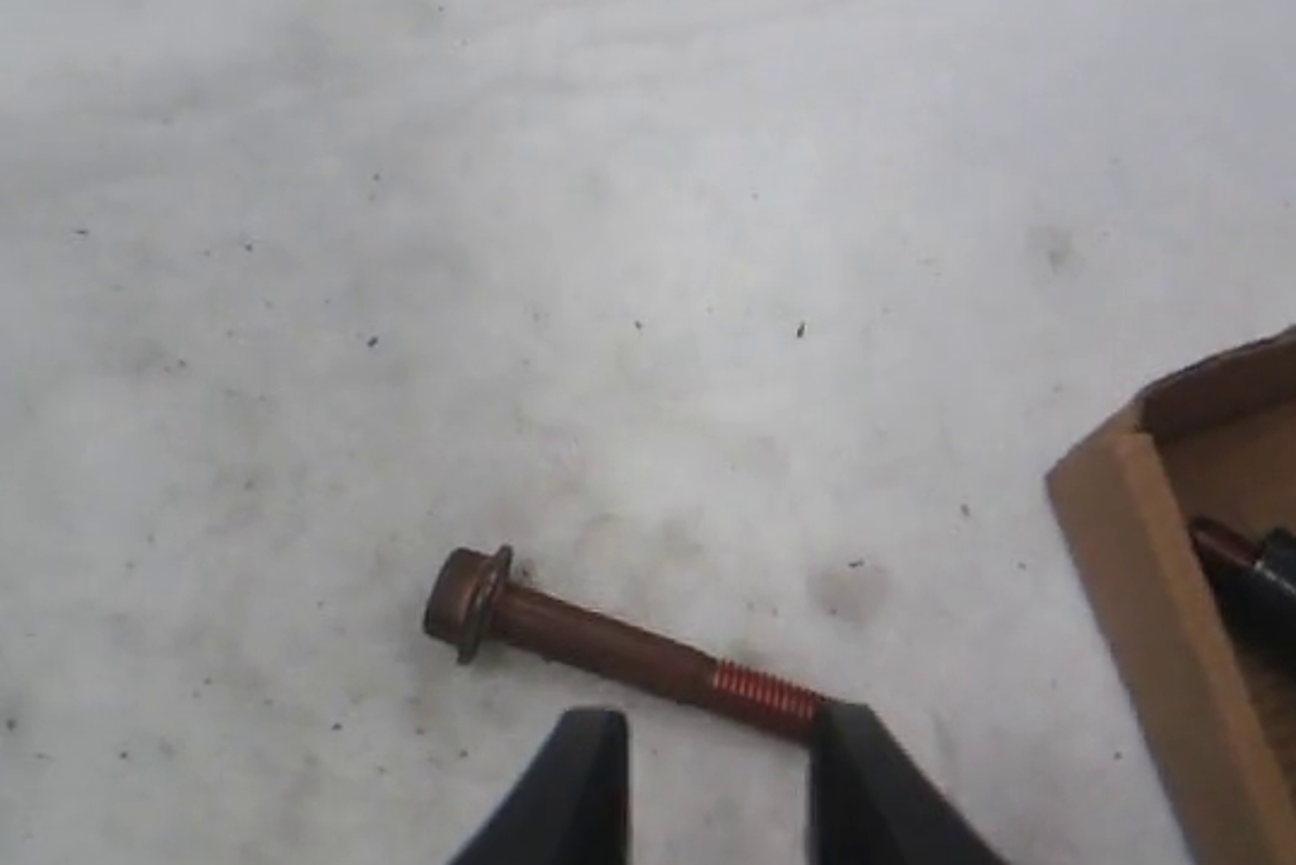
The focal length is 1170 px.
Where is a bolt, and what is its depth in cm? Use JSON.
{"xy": [613, 649], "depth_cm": 19.0}
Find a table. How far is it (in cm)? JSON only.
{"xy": [314, 230], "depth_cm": 21.2}
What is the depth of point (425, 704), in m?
0.197
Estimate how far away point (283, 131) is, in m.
0.215
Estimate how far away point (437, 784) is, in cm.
19.4
